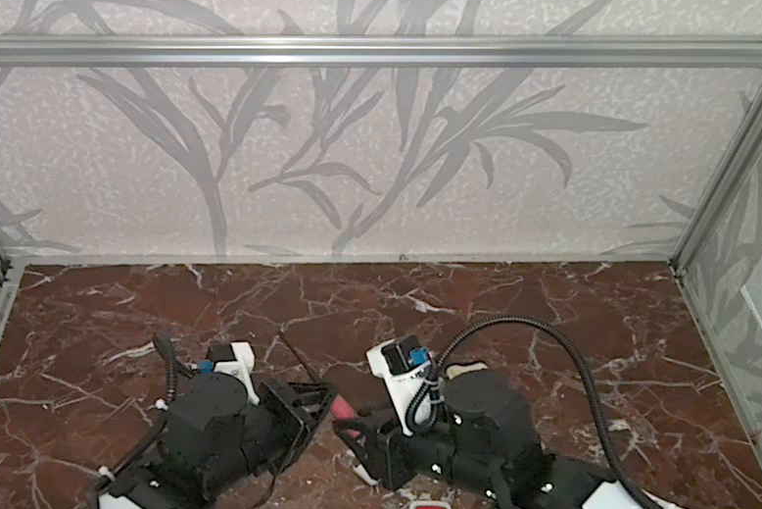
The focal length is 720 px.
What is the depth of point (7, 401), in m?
1.07
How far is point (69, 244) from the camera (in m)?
1.27
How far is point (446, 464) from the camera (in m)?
0.70
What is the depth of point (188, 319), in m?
1.17
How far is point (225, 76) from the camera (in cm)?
103.0
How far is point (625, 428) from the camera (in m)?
1.04
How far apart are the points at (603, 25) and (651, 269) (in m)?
0.46
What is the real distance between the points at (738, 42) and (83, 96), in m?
0.91
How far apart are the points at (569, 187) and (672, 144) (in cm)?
16.1
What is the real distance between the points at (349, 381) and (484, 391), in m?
0.47
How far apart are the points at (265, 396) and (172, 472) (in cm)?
12.6
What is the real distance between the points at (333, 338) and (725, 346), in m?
0.65
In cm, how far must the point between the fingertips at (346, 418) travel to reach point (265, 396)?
11.5
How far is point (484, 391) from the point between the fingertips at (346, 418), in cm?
21.3
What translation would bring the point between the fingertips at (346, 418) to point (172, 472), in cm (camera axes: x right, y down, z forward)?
-16.7, 3.1, -14.4
